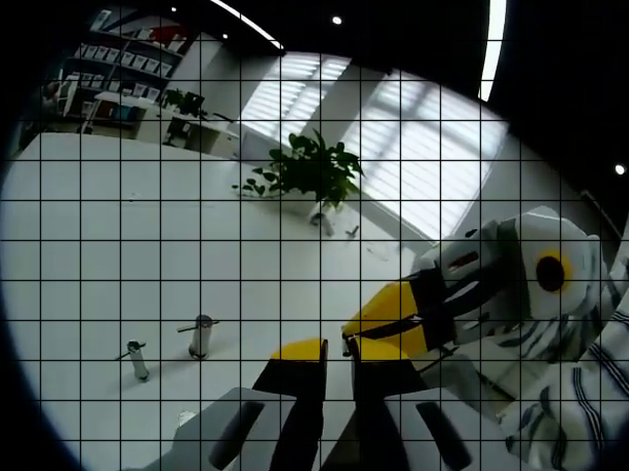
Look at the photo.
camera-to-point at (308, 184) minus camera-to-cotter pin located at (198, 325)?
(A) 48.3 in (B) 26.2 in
B
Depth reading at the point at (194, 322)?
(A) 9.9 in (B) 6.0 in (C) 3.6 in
A
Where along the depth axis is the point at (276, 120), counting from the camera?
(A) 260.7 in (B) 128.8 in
B
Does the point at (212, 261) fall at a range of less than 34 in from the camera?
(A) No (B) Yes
B
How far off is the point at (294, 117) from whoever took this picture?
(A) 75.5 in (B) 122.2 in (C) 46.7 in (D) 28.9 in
B
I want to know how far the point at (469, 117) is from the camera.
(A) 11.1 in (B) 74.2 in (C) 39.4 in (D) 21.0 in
B
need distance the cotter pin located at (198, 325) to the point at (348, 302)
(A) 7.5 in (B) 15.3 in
B
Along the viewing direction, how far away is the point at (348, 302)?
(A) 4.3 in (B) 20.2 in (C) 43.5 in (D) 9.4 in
B
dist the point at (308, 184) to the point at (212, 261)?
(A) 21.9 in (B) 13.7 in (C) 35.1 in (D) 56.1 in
A
